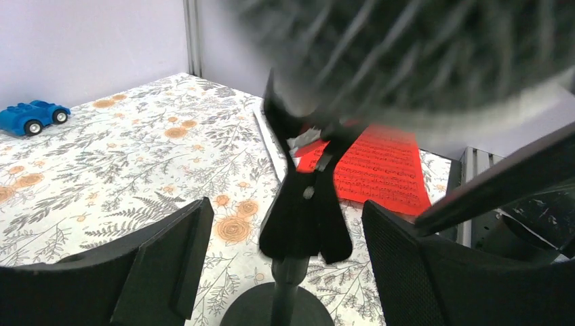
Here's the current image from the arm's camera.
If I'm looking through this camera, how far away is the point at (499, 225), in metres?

0.336

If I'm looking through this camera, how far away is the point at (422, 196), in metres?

0.446

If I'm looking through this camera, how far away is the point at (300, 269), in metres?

0.137

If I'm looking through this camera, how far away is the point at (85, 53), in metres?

0.581

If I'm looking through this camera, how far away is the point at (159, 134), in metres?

0.535

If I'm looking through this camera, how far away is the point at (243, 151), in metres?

0.515

